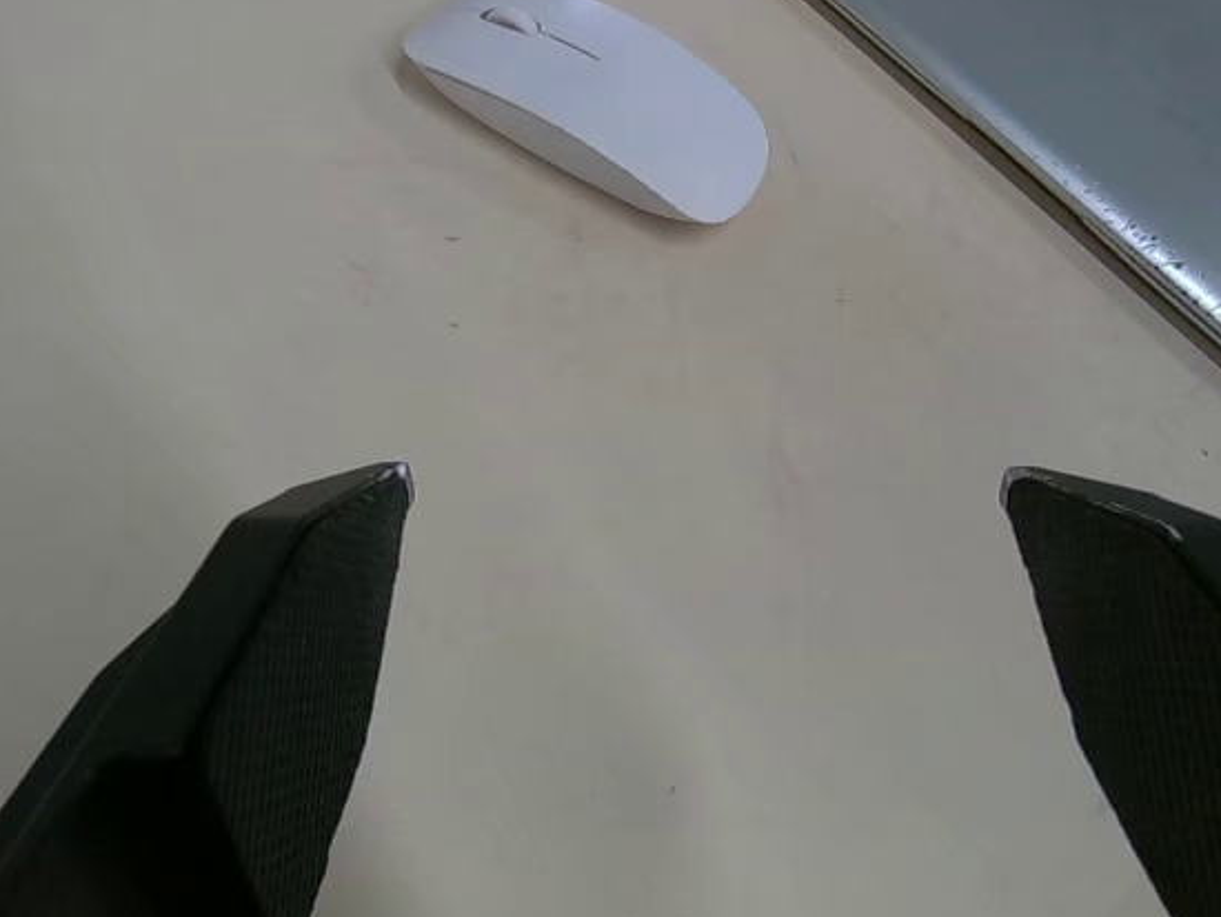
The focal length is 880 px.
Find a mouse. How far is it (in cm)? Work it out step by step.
Pixel: (589, 89)
Edge pixels: (440, 7), (760, 182)
Size in the image = √((760 − 440)² + (182 − 7)²) = 365 px
Actual size ≈ 11.0 cm
Depth = focal length × actual size ÷ size in the image = 880 × 11.0 ÷ 365 = 26.5 cm
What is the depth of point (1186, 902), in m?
0.068
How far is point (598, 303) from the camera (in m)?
0.227
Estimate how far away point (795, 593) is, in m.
0.190
